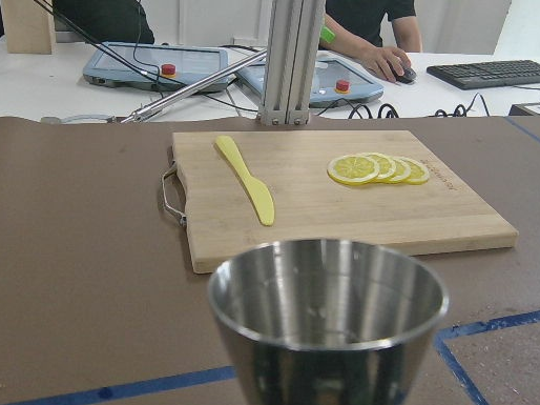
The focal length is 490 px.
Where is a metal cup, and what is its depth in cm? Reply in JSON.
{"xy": [326, 321], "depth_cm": 14.2}
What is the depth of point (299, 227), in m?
0.457
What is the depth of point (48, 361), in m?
0.324
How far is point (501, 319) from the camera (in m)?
0.408
